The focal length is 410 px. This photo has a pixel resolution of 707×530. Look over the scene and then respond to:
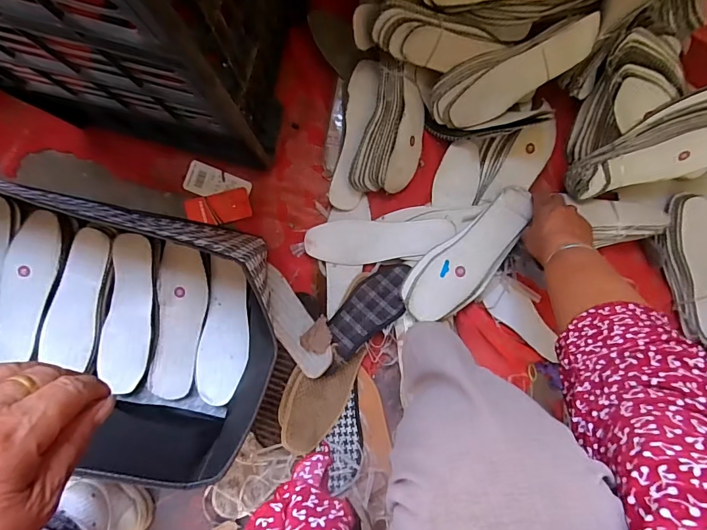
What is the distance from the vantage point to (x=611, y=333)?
1.056 ft

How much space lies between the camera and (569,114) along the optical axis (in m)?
0.633

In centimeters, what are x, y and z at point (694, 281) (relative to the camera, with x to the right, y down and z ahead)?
(55.1, 2.6, 62.8)

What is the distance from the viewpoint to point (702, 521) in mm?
162

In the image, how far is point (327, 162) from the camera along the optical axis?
614 millimetres

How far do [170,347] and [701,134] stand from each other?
2.710 feet

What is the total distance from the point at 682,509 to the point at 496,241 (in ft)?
1.424

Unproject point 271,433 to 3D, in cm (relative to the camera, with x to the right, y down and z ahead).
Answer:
(-12.0, 25.0, 60.8)

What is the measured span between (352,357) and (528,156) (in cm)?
40.3

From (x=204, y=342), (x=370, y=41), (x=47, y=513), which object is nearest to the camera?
(x=47, y=513)

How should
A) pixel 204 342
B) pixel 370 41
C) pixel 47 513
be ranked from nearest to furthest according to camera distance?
pixel 47 513 → pixel 370 41 → pixel 204 342

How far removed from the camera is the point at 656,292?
2.169 feet

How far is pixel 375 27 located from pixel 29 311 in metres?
0.597

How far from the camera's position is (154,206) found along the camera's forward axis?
1.981ft

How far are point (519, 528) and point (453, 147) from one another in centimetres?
54.6

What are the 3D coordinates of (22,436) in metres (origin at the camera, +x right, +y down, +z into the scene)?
(-0.154, 0.080, 0.197)

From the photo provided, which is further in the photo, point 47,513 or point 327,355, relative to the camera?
point 327,355

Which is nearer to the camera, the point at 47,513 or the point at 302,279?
the point at 47,513

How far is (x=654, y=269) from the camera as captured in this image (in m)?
0.657

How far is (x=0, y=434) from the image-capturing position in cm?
19.2

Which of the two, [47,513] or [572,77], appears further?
[572,77]

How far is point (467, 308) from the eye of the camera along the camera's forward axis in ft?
2.041

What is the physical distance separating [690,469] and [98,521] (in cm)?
63.1
